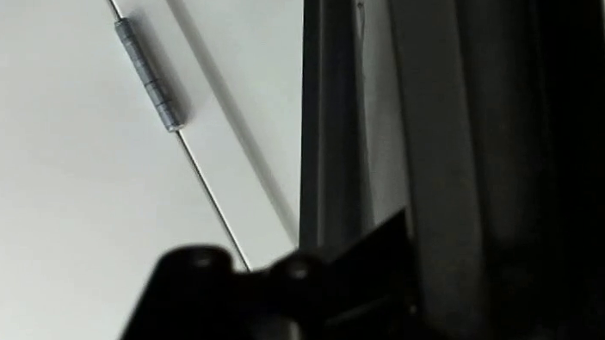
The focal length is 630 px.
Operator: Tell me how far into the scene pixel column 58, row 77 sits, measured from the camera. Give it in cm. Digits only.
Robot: 67.3
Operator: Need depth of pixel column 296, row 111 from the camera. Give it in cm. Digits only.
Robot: 66.8
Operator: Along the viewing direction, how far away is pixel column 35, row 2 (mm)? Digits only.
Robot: 681
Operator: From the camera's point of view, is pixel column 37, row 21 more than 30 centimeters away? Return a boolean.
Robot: True
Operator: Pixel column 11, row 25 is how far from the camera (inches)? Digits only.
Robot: 26.7
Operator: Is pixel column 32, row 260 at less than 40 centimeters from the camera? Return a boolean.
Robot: False
